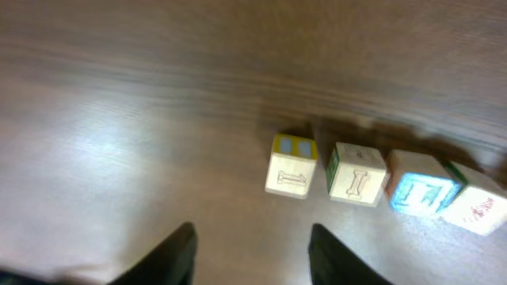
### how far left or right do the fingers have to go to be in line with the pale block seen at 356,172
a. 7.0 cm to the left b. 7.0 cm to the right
b

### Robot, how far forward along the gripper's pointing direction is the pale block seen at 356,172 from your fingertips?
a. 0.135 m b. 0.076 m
b

